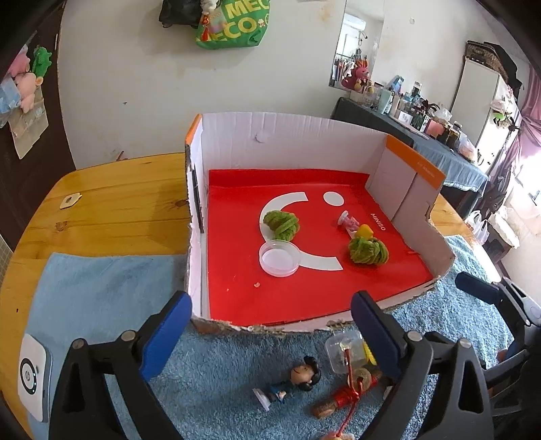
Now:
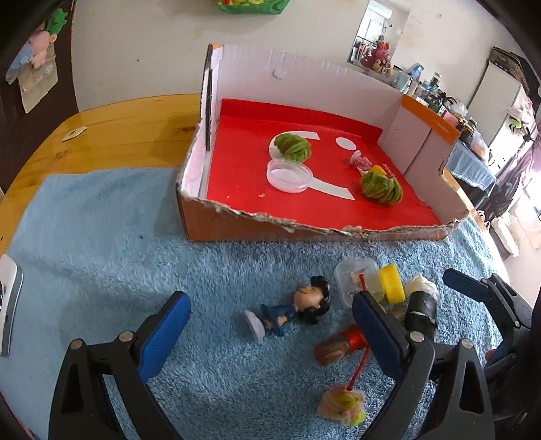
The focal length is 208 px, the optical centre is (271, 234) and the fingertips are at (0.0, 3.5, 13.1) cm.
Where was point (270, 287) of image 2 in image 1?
[271, 366]
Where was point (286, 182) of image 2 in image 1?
[278, 267]
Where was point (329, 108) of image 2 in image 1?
[315, 163]
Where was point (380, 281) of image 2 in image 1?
[364, 349]
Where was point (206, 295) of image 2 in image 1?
[221, 378]
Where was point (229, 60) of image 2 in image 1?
[210, 130]
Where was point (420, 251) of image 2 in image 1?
[407, 304]
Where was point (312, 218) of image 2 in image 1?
[303, 305]
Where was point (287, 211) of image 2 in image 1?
[281, 300]
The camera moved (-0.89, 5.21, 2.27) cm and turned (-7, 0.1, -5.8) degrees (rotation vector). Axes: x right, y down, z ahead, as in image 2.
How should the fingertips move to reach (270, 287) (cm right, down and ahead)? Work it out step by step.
Match in image 1: (271, 366)
Lens distortion: too large to triangulate
Depth ≈ 13.0 cm
Right of the camera = (x − centre x) × depth / focal length = (270 − 271) × 13.0 / 208 = -0.1 cm
Down from the camera = (y − centre y) × depth / focal length = (287 − 234) × 13.0 / 208 = 3.3 cm
Offset = (right, down, depth) − fingertips = (-0.1, 3.3, 13.0) − (0.0, 3.5, 13.1) = (-0.1, -0.2, -0.1) cm
Would closing now pinch that exact spot? yes
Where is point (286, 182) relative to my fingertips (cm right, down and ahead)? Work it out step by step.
Match in image 1: (278, 267)
Lens distortion: small
With the camera's turn undone = (278, 267) rotated by (7, -0.1, 5.8) degrees = (276, 242)
Shift in y = 242 − 182 = 60 px
Pixels from centre = 242 − 234 = 8 px
Depth = (focal length × move down − pixels from centre × move ahead) / shift = (208 × 5.21 − 8 × 2.27) / 60 = (1083.68 − 18.16) / 60 = 1065.52 / 60 = 17.8 cm
Right of the camera ≈ 1.3 cm
Down from the camera ≈ -4.6 cm
Offset = (right, down, depth) − fingertips = (1.3, -4.6, 17.8) − (0.0, 3.5, 13.1) = (1.3, -8.1, 4.7) cm
Would closing now pinch that exact spot? no
